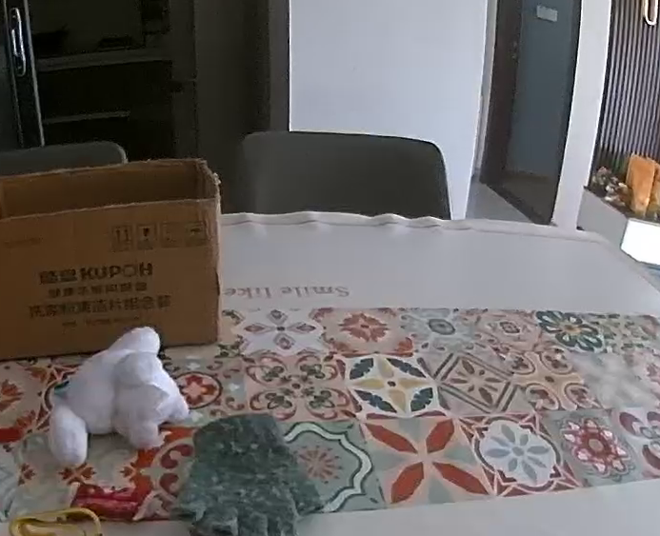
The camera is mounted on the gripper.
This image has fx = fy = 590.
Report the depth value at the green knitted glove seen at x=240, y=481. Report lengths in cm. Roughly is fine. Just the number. 37
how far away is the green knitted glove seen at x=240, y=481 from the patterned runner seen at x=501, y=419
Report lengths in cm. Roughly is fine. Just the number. 26
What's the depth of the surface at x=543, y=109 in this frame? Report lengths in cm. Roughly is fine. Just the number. 368
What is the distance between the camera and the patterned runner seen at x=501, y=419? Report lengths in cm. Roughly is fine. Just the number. 51
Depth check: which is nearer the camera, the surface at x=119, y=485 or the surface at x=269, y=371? surface at x=119, y=485
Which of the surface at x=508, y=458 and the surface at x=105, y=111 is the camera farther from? surface at x=105, y=111
